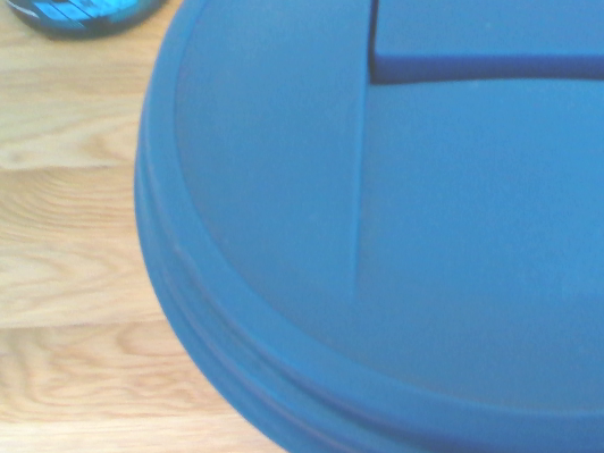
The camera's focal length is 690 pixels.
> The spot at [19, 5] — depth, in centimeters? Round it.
43 cm
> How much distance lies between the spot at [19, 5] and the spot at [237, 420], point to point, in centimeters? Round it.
29 cm
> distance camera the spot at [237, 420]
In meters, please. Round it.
0.33 m
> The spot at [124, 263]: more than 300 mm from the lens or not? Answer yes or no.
yes
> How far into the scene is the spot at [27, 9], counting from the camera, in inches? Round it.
17 in
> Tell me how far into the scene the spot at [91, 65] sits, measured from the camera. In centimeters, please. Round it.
45 cm
